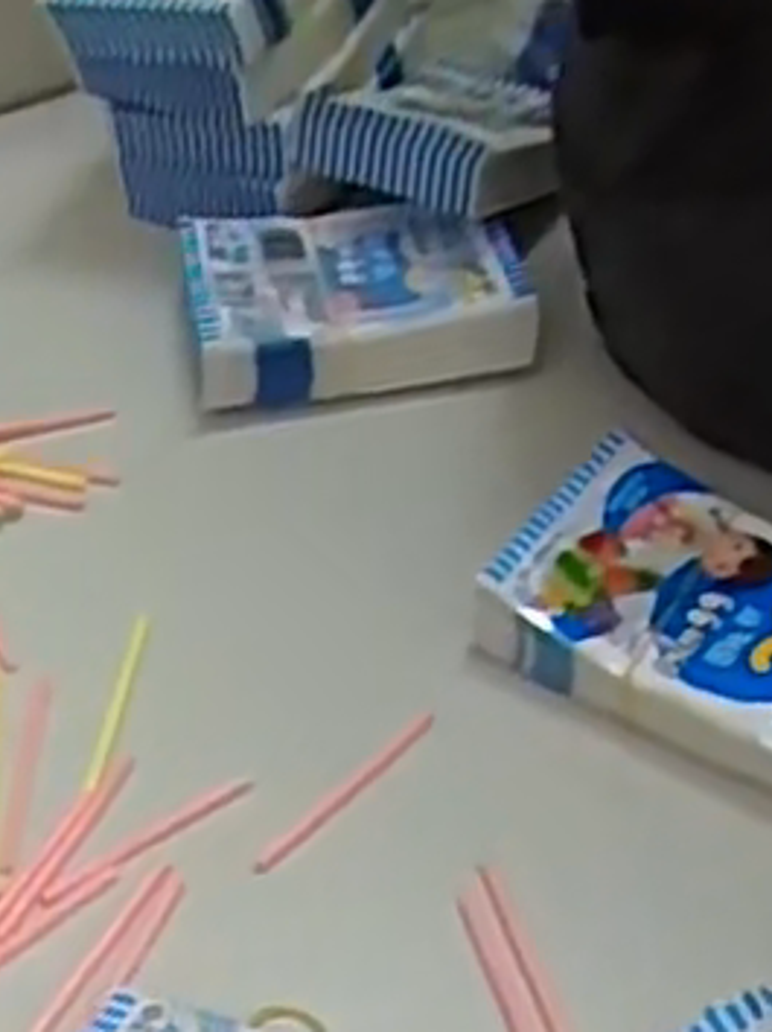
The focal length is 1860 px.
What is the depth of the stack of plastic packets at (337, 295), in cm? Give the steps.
Edges: (188, 320), (537, 295)
True size ~ 11.3 cm
Size in pixels = sqrt((537 - 188)**2 + (320 - 295)**2) = 350 px
Depth = focal length * true size / size in pixels = 1860 * 11.3 / 350 = 60.1 cm
